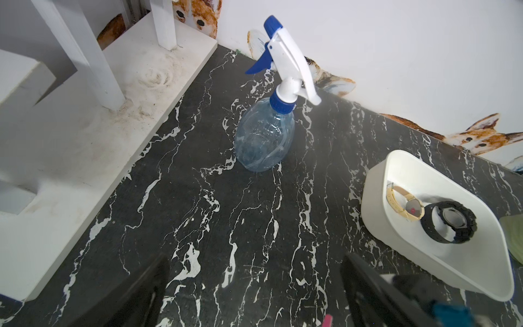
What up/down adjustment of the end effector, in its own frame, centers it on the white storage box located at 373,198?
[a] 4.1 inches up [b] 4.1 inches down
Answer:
b
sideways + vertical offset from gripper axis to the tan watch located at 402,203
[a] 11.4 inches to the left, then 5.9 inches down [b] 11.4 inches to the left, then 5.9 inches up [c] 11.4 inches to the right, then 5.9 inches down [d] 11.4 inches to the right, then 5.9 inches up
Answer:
c
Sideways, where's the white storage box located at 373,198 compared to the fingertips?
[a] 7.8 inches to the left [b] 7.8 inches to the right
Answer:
b
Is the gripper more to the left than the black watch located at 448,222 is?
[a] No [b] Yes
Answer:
b
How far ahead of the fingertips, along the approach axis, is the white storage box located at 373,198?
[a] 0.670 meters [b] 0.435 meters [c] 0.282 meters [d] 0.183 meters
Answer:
d
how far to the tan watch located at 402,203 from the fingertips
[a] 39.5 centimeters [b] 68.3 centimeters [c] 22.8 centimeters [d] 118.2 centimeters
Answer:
a
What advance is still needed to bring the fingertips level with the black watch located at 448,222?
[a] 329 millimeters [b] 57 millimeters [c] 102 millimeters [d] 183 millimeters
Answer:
d
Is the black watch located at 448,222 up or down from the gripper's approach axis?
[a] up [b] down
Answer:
b
